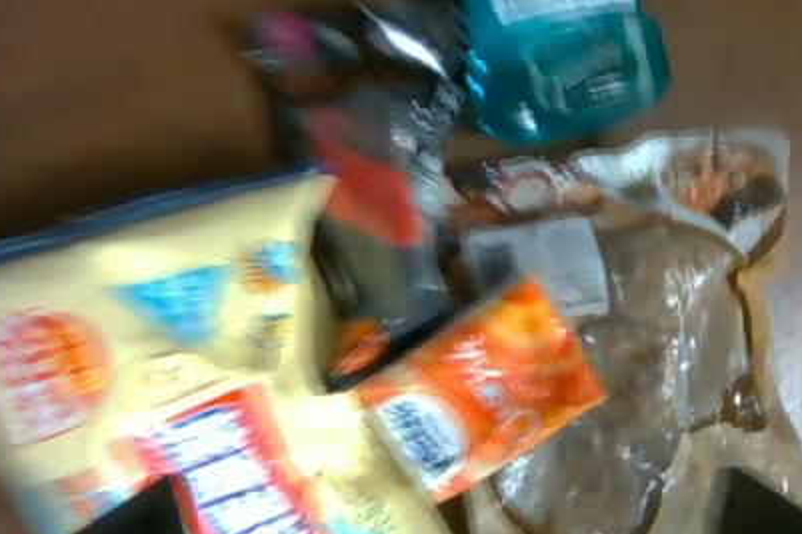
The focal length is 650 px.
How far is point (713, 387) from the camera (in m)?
0.26
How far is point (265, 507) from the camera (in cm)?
21.3
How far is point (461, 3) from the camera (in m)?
0.25
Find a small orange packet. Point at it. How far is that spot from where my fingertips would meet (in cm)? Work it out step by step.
Where the fingertips would meet: pixel (448, 507), depth: about 9.5 cm
Small orange packet: pixel (479, 395), depth: about 22.4 cm
Ahead = object depth - fingertip depth = 22.4 - 9.5 = 12.9 cm
Right of the fingertips: about 0.9 cm
Down from the fingertips: about 0.7 cm
Straight-line distance = sqrt(ahead^2 + right^2 + down^2) = sqrt(12.9^2 + 0.9^2 + 0.7^2) = 13.0 cm
